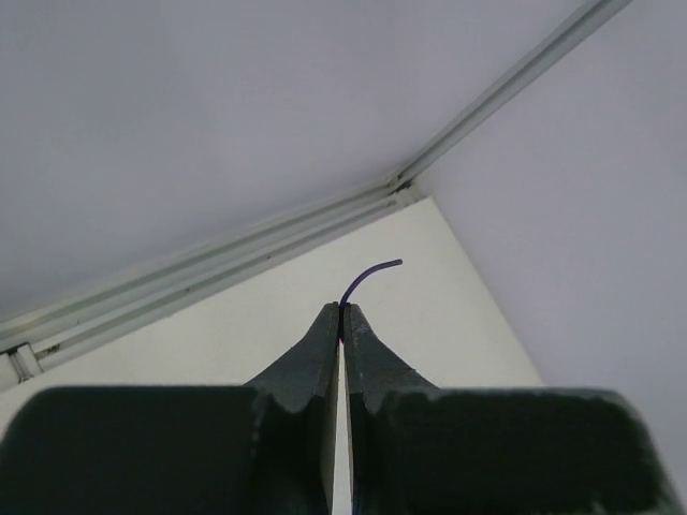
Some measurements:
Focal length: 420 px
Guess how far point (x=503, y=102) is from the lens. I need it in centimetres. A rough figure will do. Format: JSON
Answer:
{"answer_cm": 62}
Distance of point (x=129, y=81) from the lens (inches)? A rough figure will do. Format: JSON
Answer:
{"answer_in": 9}
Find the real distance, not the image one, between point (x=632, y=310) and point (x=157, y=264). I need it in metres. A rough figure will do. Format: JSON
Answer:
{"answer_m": 0.67}
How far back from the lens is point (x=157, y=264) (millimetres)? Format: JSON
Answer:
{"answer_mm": 512}
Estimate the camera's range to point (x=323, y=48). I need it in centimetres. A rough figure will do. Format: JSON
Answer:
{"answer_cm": 29}
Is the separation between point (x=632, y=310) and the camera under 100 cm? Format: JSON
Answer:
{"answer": true}
